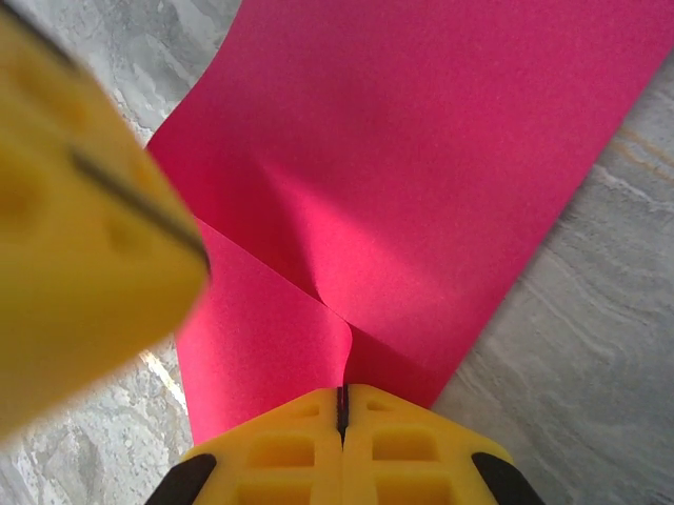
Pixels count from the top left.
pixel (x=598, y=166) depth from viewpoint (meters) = 0.073
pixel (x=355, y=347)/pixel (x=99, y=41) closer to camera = pixel (x=355, y=347)
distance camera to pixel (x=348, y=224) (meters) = 0.095
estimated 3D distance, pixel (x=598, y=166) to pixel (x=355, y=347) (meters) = 0.061
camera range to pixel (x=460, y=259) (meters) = 0.084
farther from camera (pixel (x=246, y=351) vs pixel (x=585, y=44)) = pixel (x=246, y=351)
